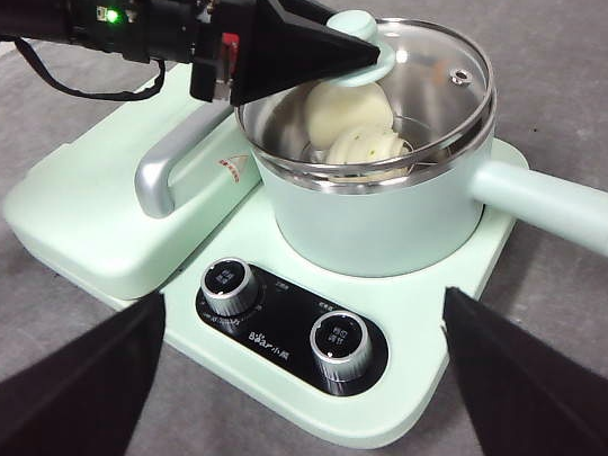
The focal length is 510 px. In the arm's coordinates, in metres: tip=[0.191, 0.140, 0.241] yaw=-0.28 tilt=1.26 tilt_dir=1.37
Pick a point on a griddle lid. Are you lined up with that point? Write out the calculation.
Griddle lid: pixel (103, 208)
Going straight down, the gripper lands: below the picture
Gap right in the picture ≈ -0.178 m
Gap up in the picture ≈ 0.200 m
Picture right, in the arm's axes = (cos(yaw), sin(yaw)) = (cos(-0.28), sin(-0.28)) = (0.961, -0.276)
Picture up, in the arm's axes = (-sin(yaw), cos(yaw)) = (0.276, 0.961)
Move = gap right * picture right + gap up * picture up = -0.178 * (0.961, -0.276) + 0.200 * (0.276, 0.961) = (-0.116, 0.241) m
Target = tip + move = (0.191, 0.140) + (-0.116, 0.241) = (0.075, 0.381) m
Distance to move = sqrt((-0.116)^2 + 0.241^2) = 0.267 m
Lined up (within 0.02 m)? 0.267 >= 0.02, so no
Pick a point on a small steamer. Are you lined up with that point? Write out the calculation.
Small steamer: pixel (384, 214)
Going straight down, the gripper lands: below the picture
Gap right in the picture ≈ 0.022 m
Gap up in the picture ≈ 0.135 m
Picture right, in the arm's axes = (cos(yaw), sin(yaw)) = (cos(-0.28), sin(-0.28)) = (0.961, -0.276)
Picture up, in the arm's axes = (-sin(yaw), cos(yaw)) = (0.276, 0.961)
Move = gap right * picture right + gap up * picture up = 0.022 * (0.961, -0.276) + 0.135 * (0.276, 0.961) = (0.058, 0.124) m
Target = tip + move = (0.191, 0.140) + (0.058, 0.124) = (0.249, 0.264) m
Distance to move = sqrt(0.058^2 + 0.124^2) = 0.137 m
Lined up (within 0.02 m)? 0.137 >= 0.02, so no
